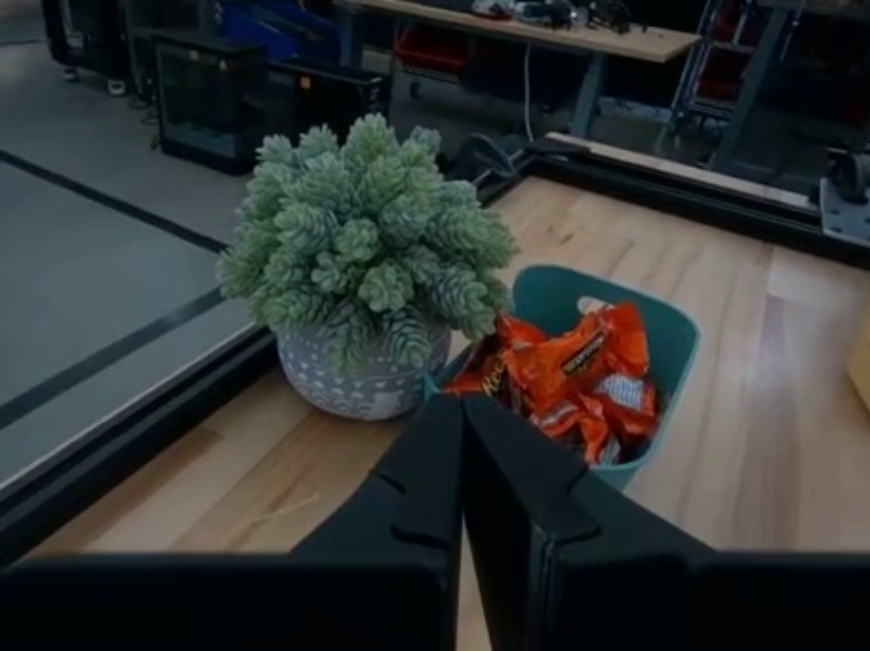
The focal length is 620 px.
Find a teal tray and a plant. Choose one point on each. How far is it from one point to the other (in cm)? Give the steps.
Teal tray: at (553, 288), depth: about 37.4 cm
Plant: at (372, 248), depth: about 26.3 cm
Gap in the image plane: about 10.6 cm
Depth gap = 37.4 - 26.3 = 11.1 cm
Distance = sqrt(gap in the image plane^2 + depth gap^2) = sqrt(10.6^2 + 11.1^2) = 15.3 cm
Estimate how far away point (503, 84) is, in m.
2.755
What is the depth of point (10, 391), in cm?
149.8
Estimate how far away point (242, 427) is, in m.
0.321
